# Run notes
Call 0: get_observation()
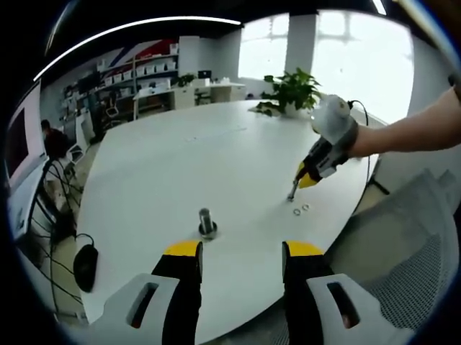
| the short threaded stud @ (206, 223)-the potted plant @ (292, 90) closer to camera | the short threaded stud |
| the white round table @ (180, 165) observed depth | 45.2 cm |
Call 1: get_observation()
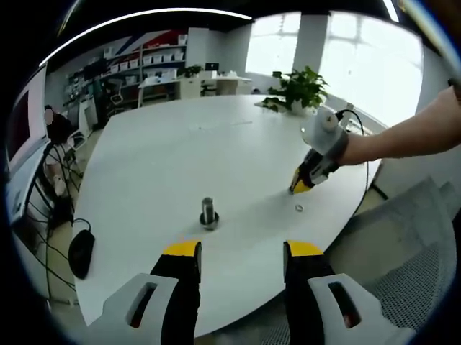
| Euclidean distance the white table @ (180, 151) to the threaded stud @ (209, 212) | 28.9 cm |
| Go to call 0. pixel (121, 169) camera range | 41.6 cm |
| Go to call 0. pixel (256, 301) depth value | 18.0 cm |
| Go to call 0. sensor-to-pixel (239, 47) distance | 337.9 cm |
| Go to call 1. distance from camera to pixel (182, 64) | 394.3 cm |
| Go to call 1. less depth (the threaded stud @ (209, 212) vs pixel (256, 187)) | the threaded stud @ (209, 212) |
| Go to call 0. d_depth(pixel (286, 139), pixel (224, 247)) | 39.3 cm |
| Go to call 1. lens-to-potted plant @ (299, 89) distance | 80.2 cm |
